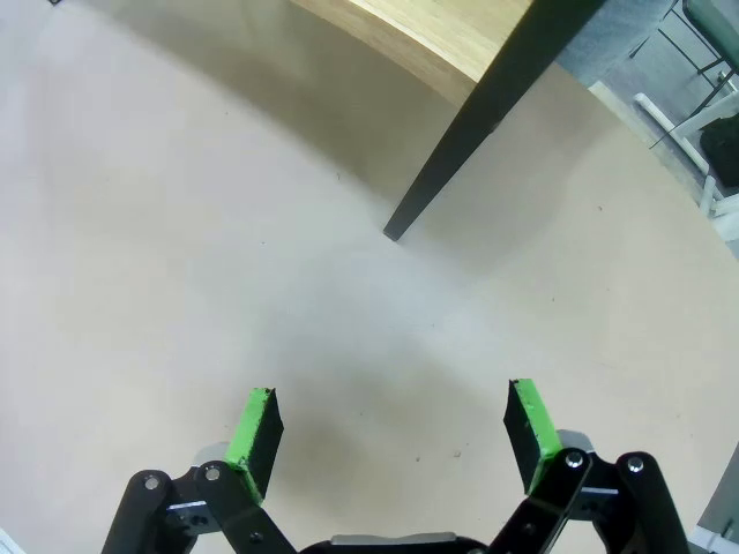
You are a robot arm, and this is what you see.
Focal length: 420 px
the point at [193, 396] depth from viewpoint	232 mm
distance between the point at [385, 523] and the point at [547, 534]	199 mm
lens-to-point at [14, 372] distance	212 mm
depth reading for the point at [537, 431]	102 mm
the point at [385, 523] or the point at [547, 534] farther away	The point at [385, 523]
